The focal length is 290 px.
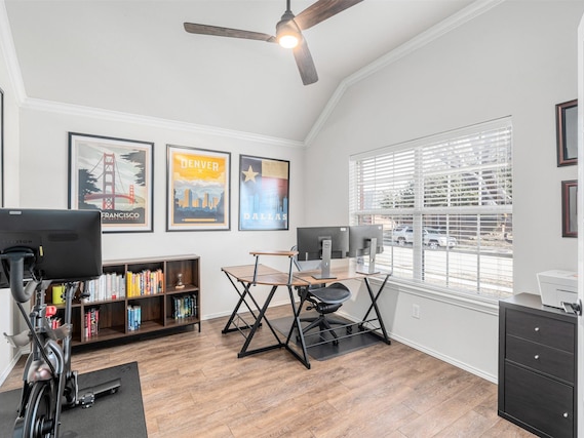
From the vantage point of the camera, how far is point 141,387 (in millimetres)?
2328

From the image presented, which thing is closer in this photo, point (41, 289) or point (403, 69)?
point (41, 289)

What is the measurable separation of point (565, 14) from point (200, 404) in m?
3.68

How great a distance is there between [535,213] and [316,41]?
245 cm

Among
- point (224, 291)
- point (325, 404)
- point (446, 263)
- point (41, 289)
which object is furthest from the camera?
point (224, 291)

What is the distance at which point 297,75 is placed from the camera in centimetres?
348

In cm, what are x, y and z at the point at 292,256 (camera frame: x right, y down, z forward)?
(0, 36, 276)

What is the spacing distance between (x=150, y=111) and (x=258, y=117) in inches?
50.8

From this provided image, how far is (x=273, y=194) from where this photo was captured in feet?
14.3

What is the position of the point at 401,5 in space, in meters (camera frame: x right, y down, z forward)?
(0.93, -1.80, 2.46)

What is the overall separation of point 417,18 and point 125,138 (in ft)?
10.5

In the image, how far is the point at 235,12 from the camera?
2.49 meters

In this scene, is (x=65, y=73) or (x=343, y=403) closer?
(x=343, y=403)

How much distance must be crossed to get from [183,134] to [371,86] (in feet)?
7.70

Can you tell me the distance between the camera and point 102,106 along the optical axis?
3.17m

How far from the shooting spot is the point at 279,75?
3.43 m

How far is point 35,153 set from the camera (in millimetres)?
2938

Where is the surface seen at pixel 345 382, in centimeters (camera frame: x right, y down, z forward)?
(44, 133, 238)

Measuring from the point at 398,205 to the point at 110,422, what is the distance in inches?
122

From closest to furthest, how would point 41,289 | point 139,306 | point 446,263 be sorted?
point 41,289 < point 446,263 < point 139,306

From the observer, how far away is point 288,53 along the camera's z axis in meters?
3.12

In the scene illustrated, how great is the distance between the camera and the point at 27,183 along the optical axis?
2902 millimetres

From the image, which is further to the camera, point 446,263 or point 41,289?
point 446,263
